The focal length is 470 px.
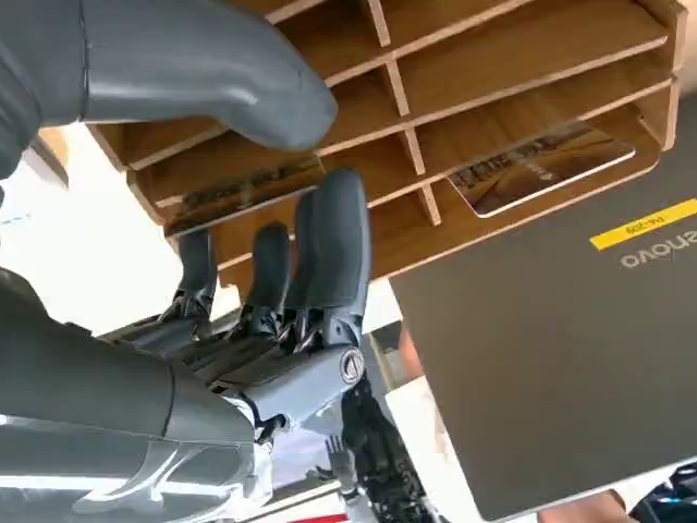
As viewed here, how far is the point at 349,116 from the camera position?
0.176 meters

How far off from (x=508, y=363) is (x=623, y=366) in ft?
0.204

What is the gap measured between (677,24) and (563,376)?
0.619 ft

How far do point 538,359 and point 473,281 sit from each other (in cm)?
7.3

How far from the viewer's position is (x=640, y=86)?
0.184 m

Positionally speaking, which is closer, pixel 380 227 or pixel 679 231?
pixel 380 227

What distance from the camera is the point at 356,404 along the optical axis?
6.801 feet

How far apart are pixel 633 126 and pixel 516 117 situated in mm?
54

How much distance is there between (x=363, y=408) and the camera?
2071mm

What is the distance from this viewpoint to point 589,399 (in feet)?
0.892

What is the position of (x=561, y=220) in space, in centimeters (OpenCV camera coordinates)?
(15.4, -3.0, 35.2)

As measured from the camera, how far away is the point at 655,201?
337mm

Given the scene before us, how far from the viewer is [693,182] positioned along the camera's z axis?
336 millimetres

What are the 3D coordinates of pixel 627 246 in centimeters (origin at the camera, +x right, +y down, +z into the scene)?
(18.4, -1.0, 32.1)

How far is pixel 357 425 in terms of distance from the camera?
200.8 centimetres

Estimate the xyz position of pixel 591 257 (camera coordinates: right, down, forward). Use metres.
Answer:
(0.163, -0.003, 0.326)

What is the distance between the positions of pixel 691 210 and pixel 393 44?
0.891 feet

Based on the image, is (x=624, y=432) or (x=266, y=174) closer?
(x=266, y=174)

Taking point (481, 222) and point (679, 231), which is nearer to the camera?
point (481, 222)

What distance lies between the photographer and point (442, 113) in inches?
6.80

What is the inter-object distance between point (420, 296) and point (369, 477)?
1.729m
